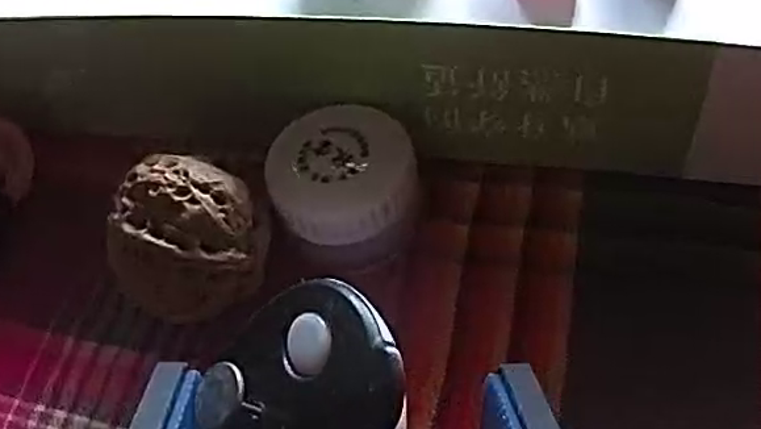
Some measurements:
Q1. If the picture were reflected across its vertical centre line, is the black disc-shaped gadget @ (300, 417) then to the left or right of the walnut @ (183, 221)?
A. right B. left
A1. B.

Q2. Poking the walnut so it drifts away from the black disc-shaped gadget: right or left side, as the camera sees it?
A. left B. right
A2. B.

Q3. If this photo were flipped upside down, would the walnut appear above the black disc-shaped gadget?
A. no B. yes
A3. A.

